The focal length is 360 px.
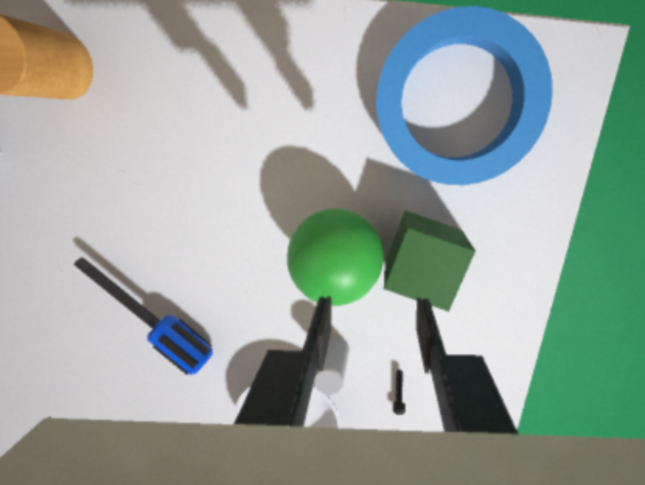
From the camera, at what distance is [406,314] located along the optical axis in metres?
0.293

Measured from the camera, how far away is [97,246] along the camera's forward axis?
327 millimetres

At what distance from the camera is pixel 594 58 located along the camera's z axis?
0.207 m

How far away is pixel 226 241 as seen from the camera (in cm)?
30.2

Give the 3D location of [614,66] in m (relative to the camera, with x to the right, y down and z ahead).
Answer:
(0.193, -0.116, 0.207)

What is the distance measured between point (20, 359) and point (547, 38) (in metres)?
0.521

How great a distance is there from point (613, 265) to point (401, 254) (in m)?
1.239

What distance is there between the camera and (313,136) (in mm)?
260

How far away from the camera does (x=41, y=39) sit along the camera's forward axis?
238mm

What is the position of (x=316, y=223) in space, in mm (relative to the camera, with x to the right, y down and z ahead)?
(-2, -14, 231)

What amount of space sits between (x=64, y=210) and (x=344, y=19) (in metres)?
0.274

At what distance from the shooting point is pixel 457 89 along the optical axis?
0.755 feet

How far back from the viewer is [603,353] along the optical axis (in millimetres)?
1189
